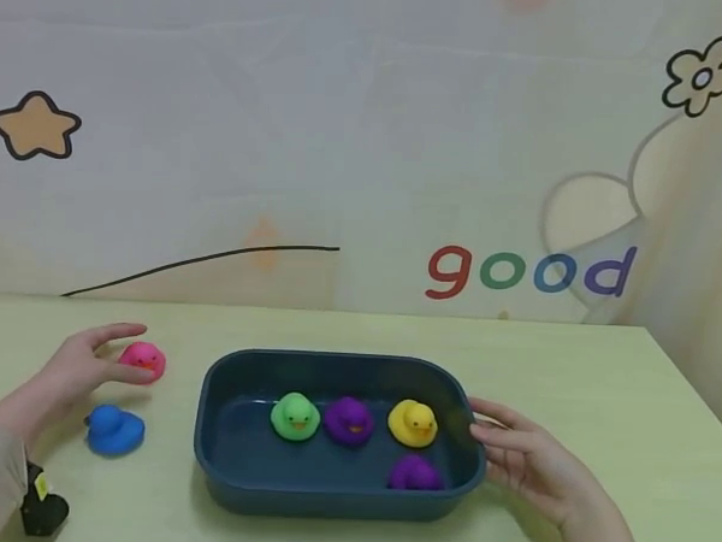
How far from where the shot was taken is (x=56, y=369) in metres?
0.53

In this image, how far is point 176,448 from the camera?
1.895 feet

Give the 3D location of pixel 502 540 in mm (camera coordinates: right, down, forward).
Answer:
(115, 246, 552)

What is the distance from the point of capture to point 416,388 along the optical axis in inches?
26.21

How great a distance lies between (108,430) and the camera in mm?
554

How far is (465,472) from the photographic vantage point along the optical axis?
60.9 cm

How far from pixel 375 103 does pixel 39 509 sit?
20.41 inches

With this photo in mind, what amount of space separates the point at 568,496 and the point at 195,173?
49.0cm

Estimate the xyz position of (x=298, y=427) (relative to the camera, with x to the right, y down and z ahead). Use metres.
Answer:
(-0.060, 0.161, 0.590)

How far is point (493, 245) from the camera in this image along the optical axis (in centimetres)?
76.5

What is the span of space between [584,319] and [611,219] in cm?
15.4

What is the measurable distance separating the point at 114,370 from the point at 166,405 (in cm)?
7.2

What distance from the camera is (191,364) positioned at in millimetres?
659

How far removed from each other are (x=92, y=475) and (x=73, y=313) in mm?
256

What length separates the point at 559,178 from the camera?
726mm

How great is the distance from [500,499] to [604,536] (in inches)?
4.07

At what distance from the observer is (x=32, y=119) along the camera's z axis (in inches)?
23.24

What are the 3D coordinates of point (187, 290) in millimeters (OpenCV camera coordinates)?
(-215, 26, 746)

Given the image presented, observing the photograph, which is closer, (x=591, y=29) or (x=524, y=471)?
(x=524, y=471)
